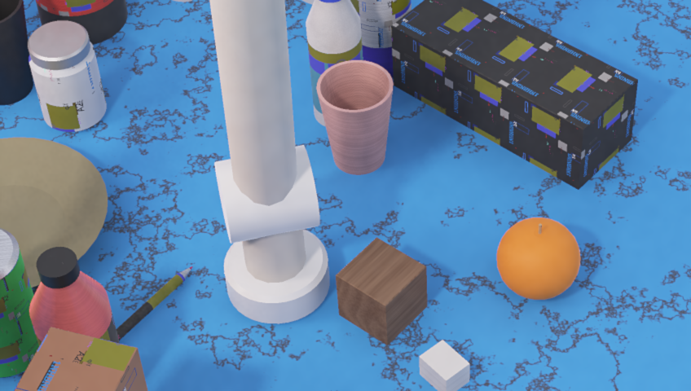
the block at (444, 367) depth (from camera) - 1.26 meters.
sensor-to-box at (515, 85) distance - 1.40 meters.
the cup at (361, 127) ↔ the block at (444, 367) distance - 0.24 meters.
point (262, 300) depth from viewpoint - 1.31 meters.
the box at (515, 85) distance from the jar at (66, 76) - 0.41 meters.
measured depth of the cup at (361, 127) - 1.39 meters.
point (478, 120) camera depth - 1.46 meters.
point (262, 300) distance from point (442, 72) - 0.29 meters.
